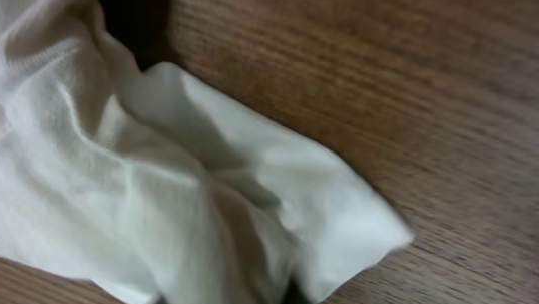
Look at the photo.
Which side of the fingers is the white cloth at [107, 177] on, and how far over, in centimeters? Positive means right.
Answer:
-3.1
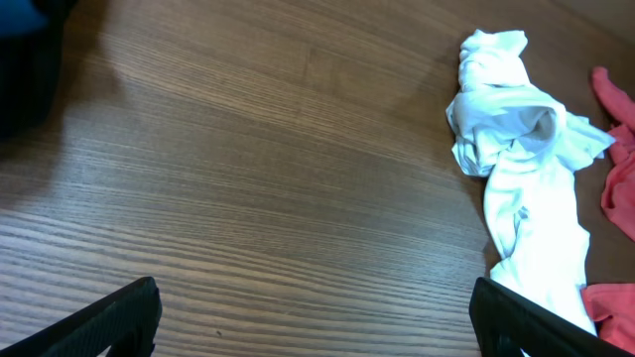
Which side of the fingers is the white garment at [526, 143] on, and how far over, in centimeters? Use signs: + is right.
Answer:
+25.1
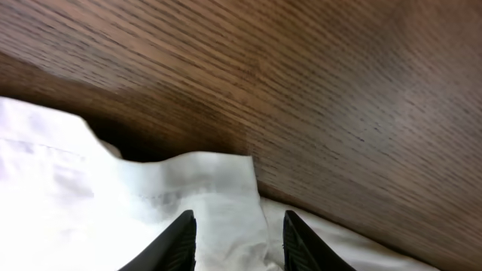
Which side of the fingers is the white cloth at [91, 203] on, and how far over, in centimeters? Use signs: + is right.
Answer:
-7.7
